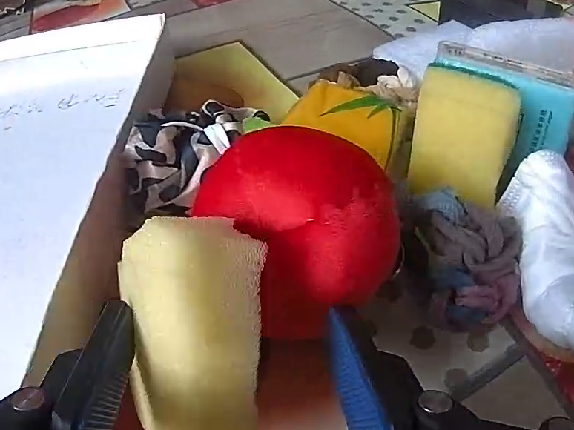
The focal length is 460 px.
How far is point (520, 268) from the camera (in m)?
0.133
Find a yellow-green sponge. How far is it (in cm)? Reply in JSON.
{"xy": [460, 133], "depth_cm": 16.4}
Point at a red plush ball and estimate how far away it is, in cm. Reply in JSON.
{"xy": [304, 213], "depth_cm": 11.2}
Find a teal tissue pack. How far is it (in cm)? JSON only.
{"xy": [541, 113], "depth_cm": 16.9}
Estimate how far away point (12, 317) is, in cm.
16.8
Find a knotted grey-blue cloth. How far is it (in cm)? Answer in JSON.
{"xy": [465, 257], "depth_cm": 13.3}
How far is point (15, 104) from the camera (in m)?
0.296
